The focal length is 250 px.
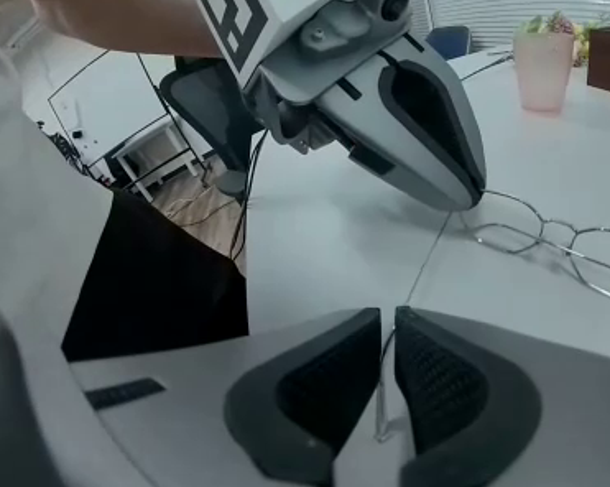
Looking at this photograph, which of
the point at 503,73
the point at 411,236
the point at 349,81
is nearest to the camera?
the point at 349,81

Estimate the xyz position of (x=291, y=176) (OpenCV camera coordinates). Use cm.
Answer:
(-2.0, -8.7, 33.2)

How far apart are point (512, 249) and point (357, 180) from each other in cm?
17.3

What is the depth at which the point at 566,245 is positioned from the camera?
105 mm

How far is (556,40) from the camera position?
12.0 centimetres

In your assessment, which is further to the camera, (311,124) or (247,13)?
(311,124)

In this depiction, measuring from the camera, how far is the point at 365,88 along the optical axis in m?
0.107

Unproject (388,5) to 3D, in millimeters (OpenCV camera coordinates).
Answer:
(34, -118, 85)

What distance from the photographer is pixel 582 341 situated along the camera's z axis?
0.075 m

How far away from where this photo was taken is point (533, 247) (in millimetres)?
119

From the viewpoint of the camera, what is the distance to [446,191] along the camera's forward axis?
0.113 metres

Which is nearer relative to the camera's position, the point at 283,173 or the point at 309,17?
the point at 309,17

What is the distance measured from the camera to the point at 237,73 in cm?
11.6

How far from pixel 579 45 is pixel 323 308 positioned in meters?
0.666

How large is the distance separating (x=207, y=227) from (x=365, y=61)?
6.952 ft

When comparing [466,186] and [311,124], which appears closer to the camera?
[466,186]

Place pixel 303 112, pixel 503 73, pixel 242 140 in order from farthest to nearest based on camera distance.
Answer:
pixel 242 140 > pixel 503 73 > pixel 303 112

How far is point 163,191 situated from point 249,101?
3917mm

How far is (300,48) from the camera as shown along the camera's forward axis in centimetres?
9.7

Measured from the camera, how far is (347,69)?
0.103 m

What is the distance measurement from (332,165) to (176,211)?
2.768 metres

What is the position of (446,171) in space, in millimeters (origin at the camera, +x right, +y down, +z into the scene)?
(73, -36, 112)

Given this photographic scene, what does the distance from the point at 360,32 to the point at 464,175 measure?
94 mm
